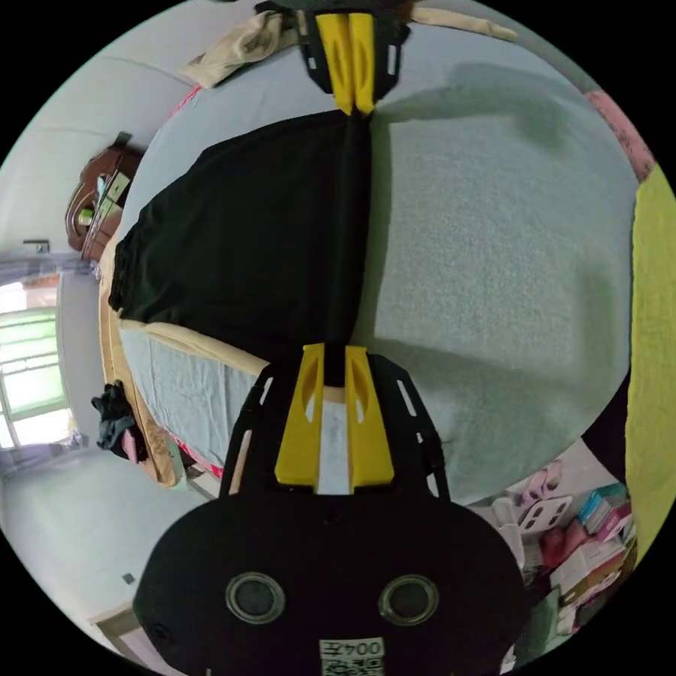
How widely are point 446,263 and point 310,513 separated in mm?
191

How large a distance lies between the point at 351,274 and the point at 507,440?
215mm

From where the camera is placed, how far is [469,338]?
0.527ft

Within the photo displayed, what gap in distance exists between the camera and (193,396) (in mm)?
309

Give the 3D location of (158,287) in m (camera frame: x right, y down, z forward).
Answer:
(-0.313, -0.095, 0.287)

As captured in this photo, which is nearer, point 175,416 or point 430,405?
point 430,405

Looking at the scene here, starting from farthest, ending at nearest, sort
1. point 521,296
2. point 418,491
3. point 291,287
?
point 291,287 > point 521,296 > point 418,491

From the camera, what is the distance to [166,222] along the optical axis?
272mm

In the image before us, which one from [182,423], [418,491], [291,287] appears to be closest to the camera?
[418,491]

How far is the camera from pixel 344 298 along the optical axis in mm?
185

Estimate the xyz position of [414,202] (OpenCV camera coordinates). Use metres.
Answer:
(0.070, -0.125, 0.167)

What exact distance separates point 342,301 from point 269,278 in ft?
0.281

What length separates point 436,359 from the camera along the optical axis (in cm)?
17.2

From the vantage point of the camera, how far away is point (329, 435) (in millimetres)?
216

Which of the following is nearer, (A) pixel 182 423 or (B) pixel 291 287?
(B) pixel 291 287

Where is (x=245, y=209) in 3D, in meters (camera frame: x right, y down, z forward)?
(-0.109, -0.156, 0.216)

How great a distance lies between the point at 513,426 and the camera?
0.145 meters

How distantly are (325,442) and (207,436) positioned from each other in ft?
0.789

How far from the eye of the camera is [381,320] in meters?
0.188

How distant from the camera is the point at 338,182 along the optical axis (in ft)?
0.583

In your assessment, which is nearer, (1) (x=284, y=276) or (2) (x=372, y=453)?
(2) (x=372, y=453)

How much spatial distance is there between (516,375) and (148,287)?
1.791ft

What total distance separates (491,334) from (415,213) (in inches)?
4.93
